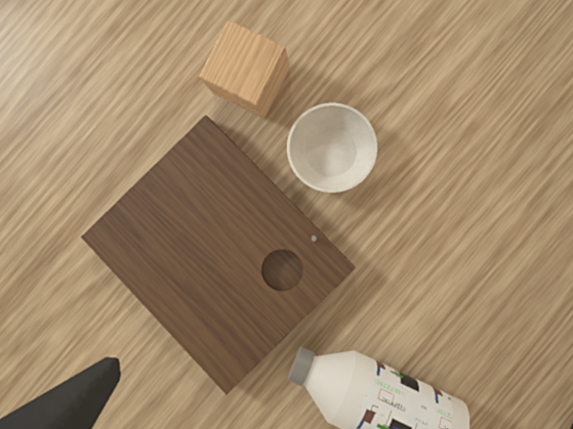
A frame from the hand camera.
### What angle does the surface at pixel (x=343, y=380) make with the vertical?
49°

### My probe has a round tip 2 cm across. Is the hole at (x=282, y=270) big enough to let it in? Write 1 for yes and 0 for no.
1

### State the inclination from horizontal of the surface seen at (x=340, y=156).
0°

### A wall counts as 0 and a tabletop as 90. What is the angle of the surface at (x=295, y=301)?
90°

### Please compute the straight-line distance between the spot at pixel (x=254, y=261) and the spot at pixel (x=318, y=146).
12 cm

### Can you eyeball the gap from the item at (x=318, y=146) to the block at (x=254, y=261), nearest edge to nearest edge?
2 cm

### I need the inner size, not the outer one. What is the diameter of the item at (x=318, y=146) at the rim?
8 cm

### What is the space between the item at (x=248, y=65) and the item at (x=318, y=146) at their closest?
3 cm

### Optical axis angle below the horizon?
86°

